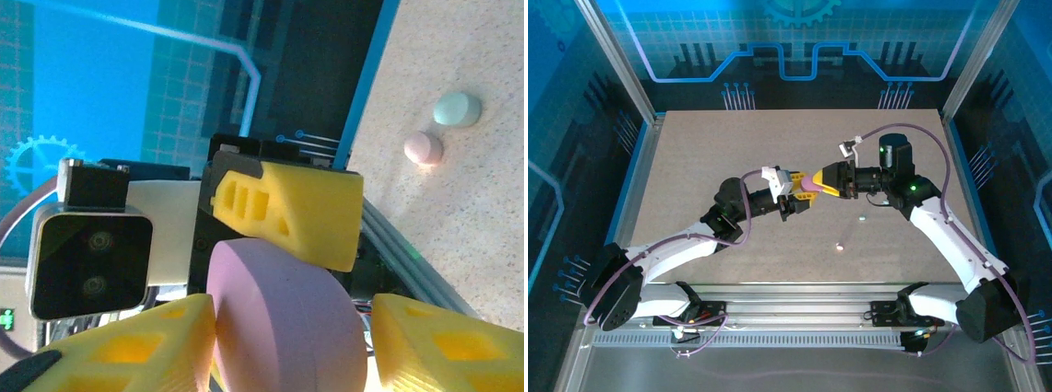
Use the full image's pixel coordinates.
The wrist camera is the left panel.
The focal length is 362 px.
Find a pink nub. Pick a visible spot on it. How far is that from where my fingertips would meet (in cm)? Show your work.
Where the fingertips would meet: pixel (293, 311), depth: about 9.3 cm
Pink nub: pixel (424, 146), depth: about 48.4 cm
Forward = object depth - fingertip depth = 48.4 - 9.3 = 39.1 cm
Right of the fingertips: about 18.2 cm
Down from the fingertips: about -7.6 cm
Total distance = sqrt(forward^2 + right^2 + down^2) = sqrt(39.1^2 + 18.2^2 + (-7.6)^2) = 43.8 cm
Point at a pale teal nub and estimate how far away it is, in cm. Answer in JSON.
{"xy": [457, 108], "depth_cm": 43.4}
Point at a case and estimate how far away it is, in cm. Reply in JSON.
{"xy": [286, 322], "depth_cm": 7.4}
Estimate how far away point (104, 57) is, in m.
0.643
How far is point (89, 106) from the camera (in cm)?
66.9
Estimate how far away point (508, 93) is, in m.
0.397
